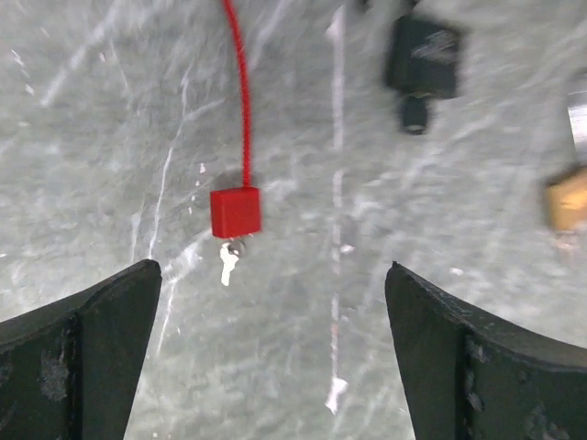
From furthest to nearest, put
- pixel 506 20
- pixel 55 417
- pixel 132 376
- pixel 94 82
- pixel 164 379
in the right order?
pixel 506 20
pixel 164 379
pixel 94 82
pixel 132 376
pixel 55 417

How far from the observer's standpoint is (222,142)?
0.895ft

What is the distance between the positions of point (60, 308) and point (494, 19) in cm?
35.7

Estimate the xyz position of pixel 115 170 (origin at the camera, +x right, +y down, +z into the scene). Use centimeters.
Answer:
(-11.7, -3.2, 25.7)

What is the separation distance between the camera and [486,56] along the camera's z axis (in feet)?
1.05

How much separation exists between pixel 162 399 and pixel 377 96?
282mm

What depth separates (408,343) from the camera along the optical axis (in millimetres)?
120

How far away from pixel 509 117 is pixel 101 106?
319 millimetres

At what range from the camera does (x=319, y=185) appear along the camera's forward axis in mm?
300

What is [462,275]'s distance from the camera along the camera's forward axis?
1.178 ft

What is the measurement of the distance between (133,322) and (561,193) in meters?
0.38

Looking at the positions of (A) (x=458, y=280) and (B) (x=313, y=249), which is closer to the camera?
(B) (x=313, y=249)

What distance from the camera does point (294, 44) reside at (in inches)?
10.76

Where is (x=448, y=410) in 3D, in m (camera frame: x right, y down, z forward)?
(0.036, 0.044, 0.091)

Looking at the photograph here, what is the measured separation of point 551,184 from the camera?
366 mm

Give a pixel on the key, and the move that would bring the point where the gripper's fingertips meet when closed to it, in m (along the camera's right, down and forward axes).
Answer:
(227,264), offset (-0.041, 0.014, 0.143)

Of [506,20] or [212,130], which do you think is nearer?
[212,130]

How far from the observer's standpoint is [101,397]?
10.0cm

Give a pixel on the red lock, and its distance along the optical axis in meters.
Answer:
(235, 212), 0.262 meters
